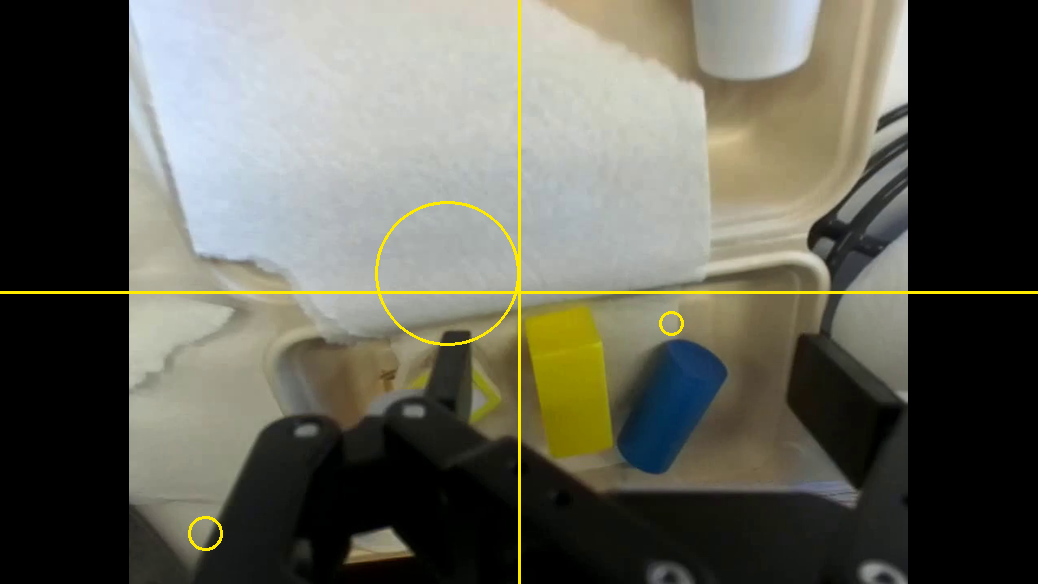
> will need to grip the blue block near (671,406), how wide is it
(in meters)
0.034
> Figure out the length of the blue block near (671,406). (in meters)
0.066
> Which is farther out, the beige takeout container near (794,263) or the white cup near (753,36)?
beige takeout container
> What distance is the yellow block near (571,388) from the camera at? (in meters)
0.250
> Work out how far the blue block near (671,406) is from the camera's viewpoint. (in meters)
0.263
